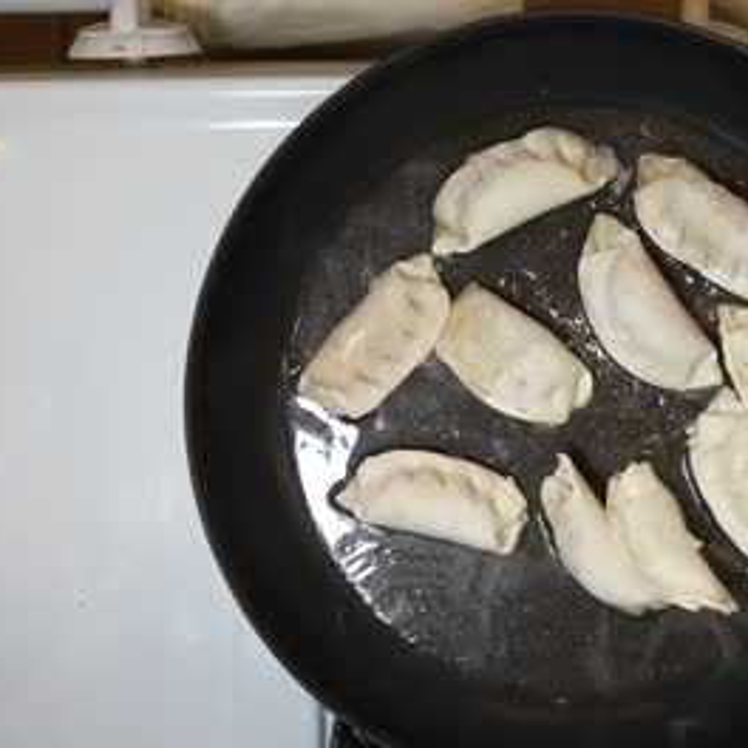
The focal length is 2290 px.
How wide does the dumpling at x=517, y=185 measure? In cm, please.
Answer:
about 3.2 cm
Longest visible extent of the dumpling at x=517, y=185? In cm, please.
Answer:
about 7.6 cm
